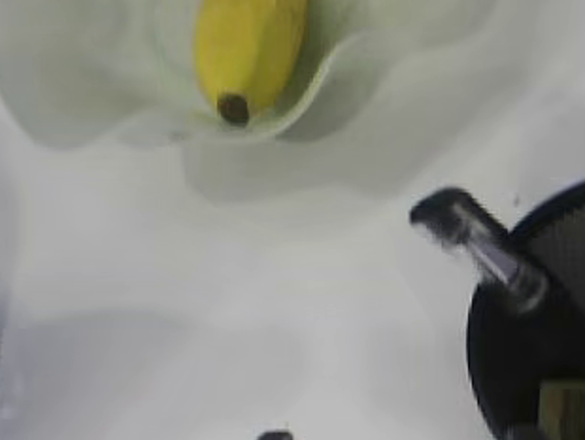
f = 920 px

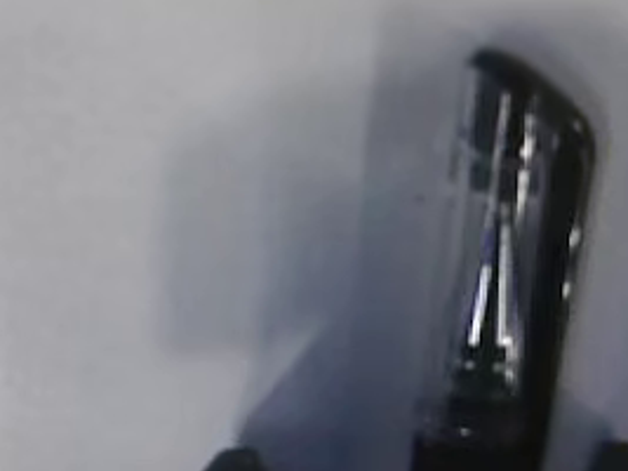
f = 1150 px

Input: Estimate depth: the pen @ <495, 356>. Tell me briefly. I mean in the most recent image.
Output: 10.8 centimetres or so.
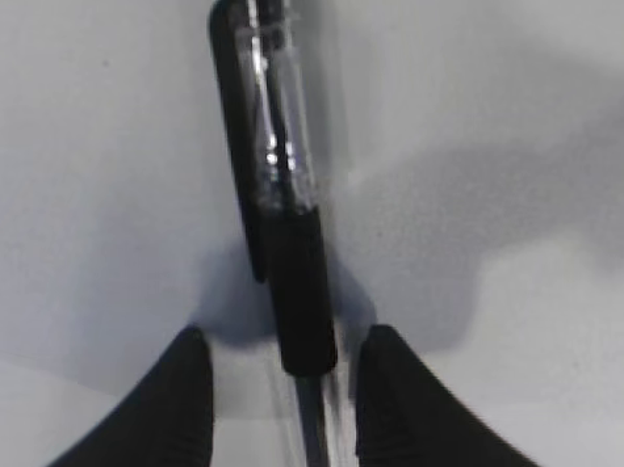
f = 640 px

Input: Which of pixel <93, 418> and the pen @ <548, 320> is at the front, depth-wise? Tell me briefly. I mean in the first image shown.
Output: I'd say the pen @ <548, 320>.
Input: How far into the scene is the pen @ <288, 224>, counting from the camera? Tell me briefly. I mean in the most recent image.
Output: Maybe 10.4 centimetres.
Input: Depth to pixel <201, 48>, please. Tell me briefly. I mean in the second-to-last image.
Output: 11.0 centimetres or so.
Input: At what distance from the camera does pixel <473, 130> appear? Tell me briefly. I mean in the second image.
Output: It's about 10.3 centimetres away.
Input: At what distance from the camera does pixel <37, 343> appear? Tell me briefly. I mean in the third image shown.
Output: The camera is 11.7 centimetres from pixel <37, 343>.
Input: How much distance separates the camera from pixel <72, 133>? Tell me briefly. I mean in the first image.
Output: About 33.4 centimetres.
